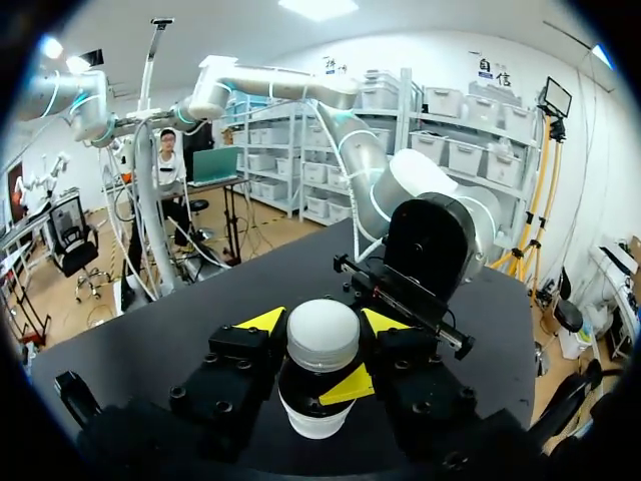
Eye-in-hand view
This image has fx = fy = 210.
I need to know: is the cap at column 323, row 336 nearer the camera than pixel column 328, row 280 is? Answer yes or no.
Yes.
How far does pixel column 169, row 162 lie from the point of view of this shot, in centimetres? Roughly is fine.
164cm.
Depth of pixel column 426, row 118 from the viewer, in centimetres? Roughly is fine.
141cm.
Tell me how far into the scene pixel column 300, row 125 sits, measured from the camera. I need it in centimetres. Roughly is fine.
240cm.
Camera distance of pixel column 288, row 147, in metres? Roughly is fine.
2.55m.
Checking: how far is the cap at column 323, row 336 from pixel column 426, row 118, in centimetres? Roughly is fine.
186cm.
